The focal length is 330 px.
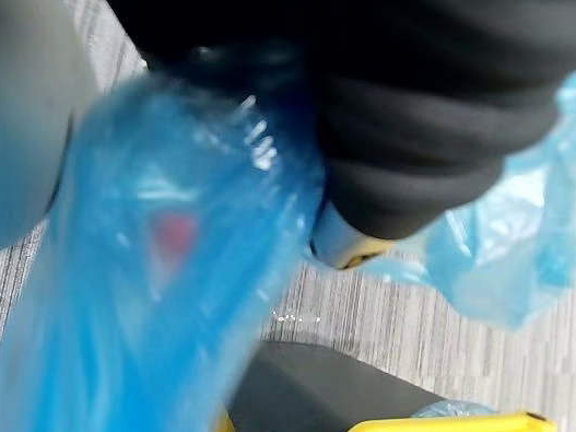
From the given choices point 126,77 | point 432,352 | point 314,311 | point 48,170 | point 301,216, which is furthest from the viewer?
point 432,352

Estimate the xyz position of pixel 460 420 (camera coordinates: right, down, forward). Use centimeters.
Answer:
(15.0, 17.7, 28.0)

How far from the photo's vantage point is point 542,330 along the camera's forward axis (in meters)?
1.01

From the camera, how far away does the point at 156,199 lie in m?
0.10

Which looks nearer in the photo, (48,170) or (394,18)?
(394,18)

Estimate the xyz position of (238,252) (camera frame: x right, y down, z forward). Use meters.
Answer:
(-0.014, 0.011, 0.097)

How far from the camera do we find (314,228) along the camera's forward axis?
0.09 metres

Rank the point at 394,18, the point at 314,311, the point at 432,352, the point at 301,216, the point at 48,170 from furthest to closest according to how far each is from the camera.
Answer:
1. the point at 432,352
2. the point at 314,311
3. the point at 48,170
4. the point at 301,216
5. the point at 394,18

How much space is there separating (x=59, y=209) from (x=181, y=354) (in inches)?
2.36

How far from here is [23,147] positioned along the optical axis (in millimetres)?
129

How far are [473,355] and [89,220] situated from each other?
1020 mm

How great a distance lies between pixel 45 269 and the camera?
10.6 cm

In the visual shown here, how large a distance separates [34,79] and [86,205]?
0.260 ft

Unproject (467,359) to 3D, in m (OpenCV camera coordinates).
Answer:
(0.474, 0.378, 0.857)

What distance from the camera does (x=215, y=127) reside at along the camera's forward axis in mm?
90

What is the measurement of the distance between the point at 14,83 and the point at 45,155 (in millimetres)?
30

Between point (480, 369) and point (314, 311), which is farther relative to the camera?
point (480, 369)

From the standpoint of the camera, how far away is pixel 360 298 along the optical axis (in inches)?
28.37

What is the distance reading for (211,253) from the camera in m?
0.10

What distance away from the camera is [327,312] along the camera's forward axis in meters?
0.68

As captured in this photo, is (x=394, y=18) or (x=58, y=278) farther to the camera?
(x=58, y=278)

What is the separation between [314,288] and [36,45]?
59.3 centimetres

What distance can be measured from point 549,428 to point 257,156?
0.43 metres
